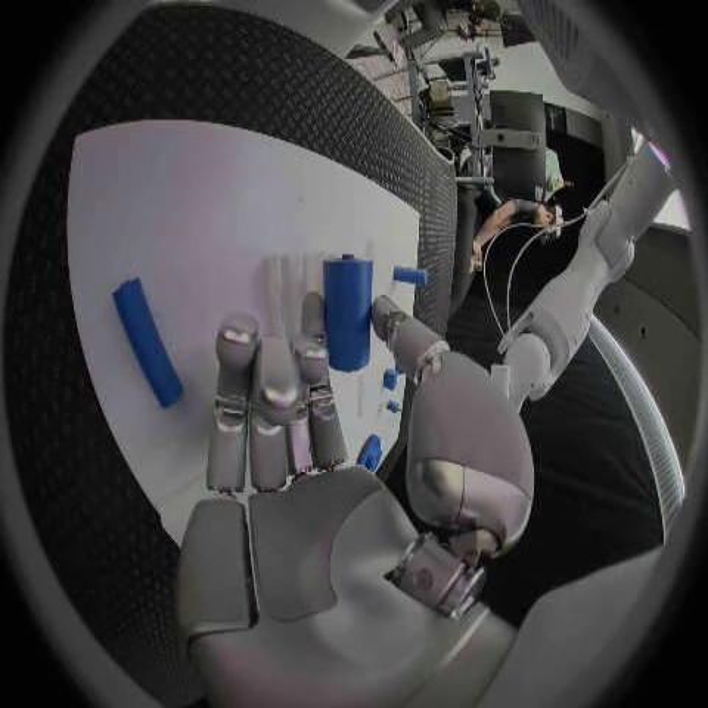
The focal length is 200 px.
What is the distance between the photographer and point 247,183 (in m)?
0.09

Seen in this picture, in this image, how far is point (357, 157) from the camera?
15.4 cm

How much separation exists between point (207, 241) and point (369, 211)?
0.15 meters

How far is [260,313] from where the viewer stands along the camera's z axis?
0.12 m

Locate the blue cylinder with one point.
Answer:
(348,310)

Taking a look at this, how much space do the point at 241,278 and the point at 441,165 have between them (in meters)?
0.49

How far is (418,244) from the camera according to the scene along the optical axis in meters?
0.30

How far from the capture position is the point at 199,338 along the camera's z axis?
0.293ft

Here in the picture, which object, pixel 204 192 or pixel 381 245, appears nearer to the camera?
pixel 204 192

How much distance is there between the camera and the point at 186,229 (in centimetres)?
7.1

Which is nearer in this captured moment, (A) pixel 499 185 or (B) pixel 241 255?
(B) pixel 241 255

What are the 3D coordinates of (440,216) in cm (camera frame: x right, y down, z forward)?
(21.1, -25.2, 38.7)

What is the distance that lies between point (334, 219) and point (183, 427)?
0.16m

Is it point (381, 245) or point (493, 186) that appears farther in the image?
point (493, 186)

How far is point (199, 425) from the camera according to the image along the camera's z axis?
96 millimetres

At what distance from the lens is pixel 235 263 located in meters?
0.10

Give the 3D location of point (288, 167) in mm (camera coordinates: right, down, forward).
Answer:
(-40, -98, 105)

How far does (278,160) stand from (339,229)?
6.9cm
